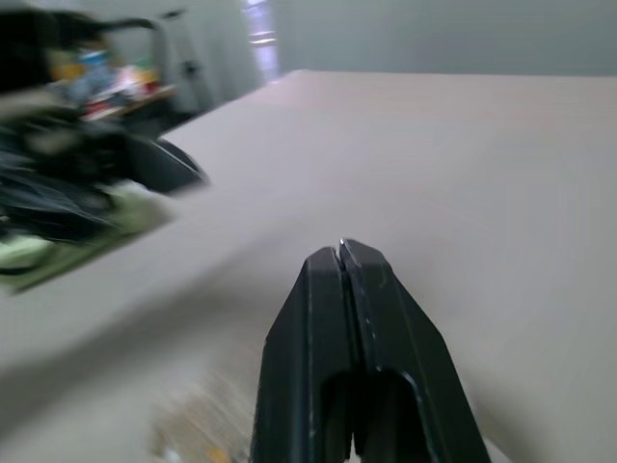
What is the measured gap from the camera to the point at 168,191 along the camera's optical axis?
0.612 feet

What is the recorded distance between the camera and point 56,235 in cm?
17.0

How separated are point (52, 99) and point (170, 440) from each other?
0.193 metres

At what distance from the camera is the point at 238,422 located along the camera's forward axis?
0.213 metres

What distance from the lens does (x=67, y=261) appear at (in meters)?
0.410

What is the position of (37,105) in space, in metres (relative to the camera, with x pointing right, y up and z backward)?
(-0.130, 0.061, -0.181)

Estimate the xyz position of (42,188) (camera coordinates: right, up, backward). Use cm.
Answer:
(-12.0, 2.0, -17.1)

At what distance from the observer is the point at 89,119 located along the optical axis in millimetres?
196

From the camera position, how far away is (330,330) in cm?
6.3

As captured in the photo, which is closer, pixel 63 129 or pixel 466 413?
pixel 466 413

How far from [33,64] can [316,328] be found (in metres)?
0.199

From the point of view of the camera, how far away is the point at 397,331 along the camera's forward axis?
6.4 cm

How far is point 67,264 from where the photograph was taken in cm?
41.2

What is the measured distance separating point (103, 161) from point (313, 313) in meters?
0.178

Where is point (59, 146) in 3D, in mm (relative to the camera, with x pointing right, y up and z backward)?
(-119, 41, -181)

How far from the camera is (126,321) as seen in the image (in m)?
0.312

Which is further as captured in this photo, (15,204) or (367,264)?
(15,204)

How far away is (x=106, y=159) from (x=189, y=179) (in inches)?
2.23

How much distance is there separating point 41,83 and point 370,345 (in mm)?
206

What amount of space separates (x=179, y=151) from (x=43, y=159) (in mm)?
61
